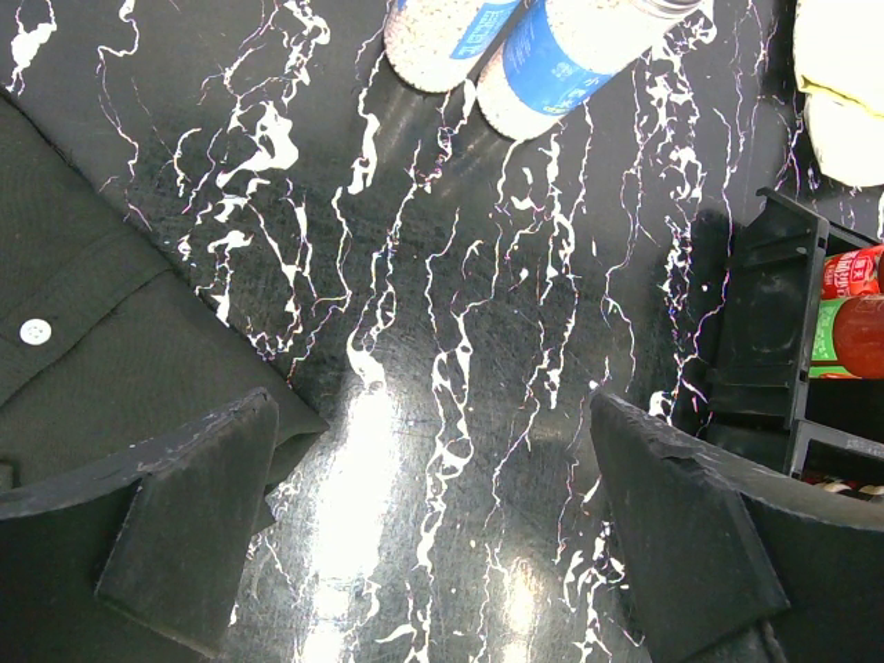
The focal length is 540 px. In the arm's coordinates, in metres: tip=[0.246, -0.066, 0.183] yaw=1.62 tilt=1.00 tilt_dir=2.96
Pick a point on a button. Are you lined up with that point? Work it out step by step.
Button: at (36, 332)
Spot straight below the gripper: (337, 395)
Offset right in the image: about -0.140 m
Offset up in the image: about 0.028 m
Image right, in the arm's axes = (cos(yaw), sin(yaw)) = (cos(1.62), sin(1.62)) = (-0.049, 0.999)
Image up, in the arm's axes = (-sin(yaw), cos(yaw)) = (-0.999, -0.049)
Move = offset right * image right + offset up * image up = -0.140 * (-0.049, 0.999) + 0.028 * (-0.999, -0.049) = (-0.021, -0.141) m
New position = tip + move = (0.246, -0.066) + (-0.021, -0.141) = (0.225, -0.207) m
Distance to move = sqrt((-0.021)^2 + (-0.141)^2) = 0.143 m
Lined up (within 0.02 m)? 0.143 >= 0.02, so no
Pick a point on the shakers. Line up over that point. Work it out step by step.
Shakers: at (575, 64)
Spot straight below the gripper: (337, 395)
Offset right in the image: about 0.101 m
Offset up in the image: about 0.172 m
Image right, in the arm's axes = (cos(yaw), sin(yaw)) = (cos(1.62), sin(1.62)) = (-0.049, 0.999)
Image up, in the arm's axes = (-sin(yaw), cos(yaw)) = (-0.999, -0.049)
Move = offset right * image right + offset up * image up = 0.101 * (-0.049, 0.999) + 0.172 * (-0.999, -0.049) = (-0.177, 0.092) m
New position = tip + move = (0.246, -0.066) + (-0.177, 0.092) = (0.069, 0.026) m
Distance to move = sqrt((-0.177)^2 + 0.092^2) = 0.199 m
Lined up before the move (within 0.02 m)? 0.199 >= 0.02, so no
